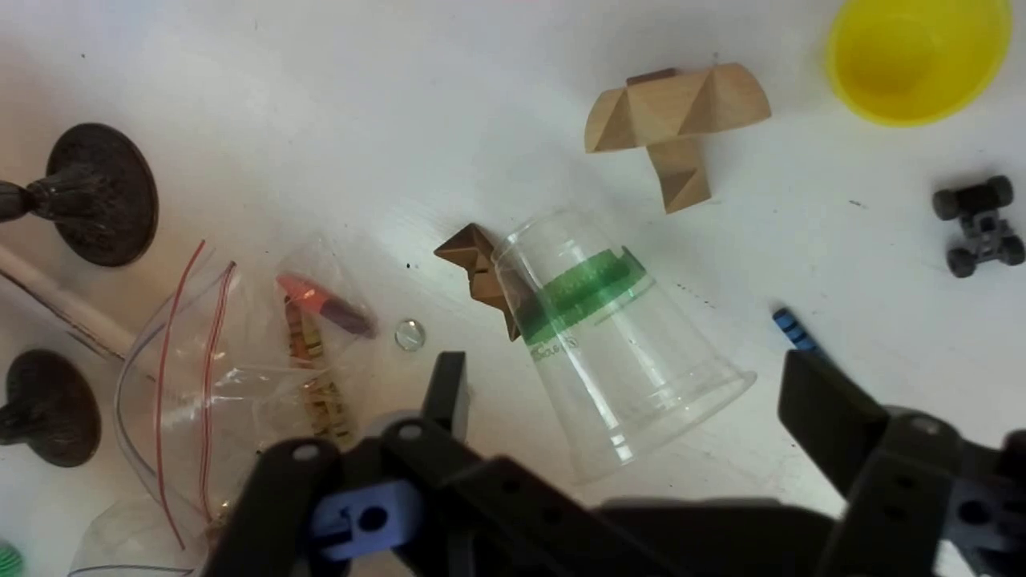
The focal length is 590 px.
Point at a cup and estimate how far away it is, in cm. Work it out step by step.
Pixel: (639, 379)
Endpoints: (552, 214), (671, 438)
Apparent size = sqrt((671 - 552)^2 + (438 - 214)^2) = 254 px
True size ≈ 13.3 cm
Distance from the camera = focal length * true size / apparent size = 590 * 13.3 / 254 = 30.9 cm
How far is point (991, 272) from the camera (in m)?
0.25
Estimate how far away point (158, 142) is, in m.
0.38
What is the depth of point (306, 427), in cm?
37.2
